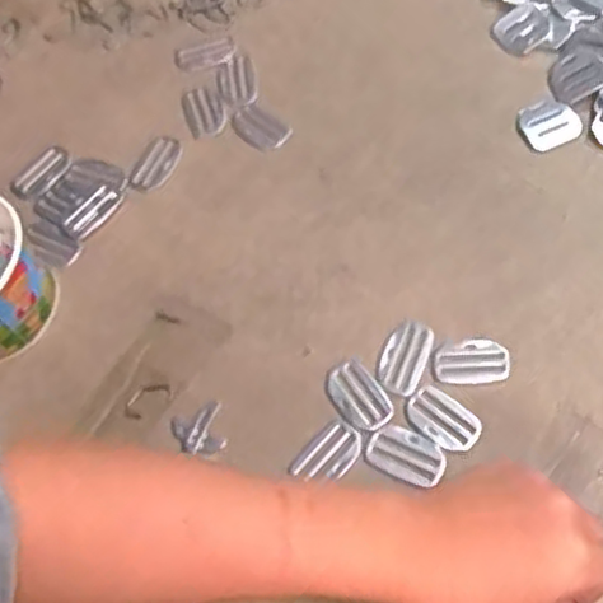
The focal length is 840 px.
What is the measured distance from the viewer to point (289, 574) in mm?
370

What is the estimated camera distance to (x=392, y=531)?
37.2cm

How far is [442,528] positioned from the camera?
1.218 feet

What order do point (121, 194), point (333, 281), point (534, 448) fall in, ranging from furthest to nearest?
point (121, 194) > point (333, 281) > point (534, 448)

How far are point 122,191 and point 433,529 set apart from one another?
1.115ft

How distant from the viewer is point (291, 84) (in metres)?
0.613

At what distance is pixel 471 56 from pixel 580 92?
0.281 ft

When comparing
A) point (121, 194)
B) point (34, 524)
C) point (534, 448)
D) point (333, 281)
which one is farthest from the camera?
point (121, 194)

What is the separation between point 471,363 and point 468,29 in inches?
10.69

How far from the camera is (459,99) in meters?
0.591

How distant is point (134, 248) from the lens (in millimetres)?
578

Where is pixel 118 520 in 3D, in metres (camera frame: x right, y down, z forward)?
(-0.075, 0.091, 0.369)

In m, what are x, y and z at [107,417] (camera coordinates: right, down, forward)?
(-0.114, 0.069, 0.526)

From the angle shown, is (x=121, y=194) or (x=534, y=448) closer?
(x=534, y=448)

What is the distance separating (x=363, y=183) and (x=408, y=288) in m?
0.083

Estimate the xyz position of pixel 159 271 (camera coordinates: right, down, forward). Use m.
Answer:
(-0.091, -0.021, 0.567)

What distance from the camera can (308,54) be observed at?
2.048 feet

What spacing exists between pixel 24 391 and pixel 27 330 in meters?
0.038

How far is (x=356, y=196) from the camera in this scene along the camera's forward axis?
0.556 m

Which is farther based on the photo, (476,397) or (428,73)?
(428,73)

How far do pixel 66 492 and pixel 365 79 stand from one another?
371mm

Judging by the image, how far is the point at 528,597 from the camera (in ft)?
1.197

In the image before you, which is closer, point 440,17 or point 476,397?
point 476,397
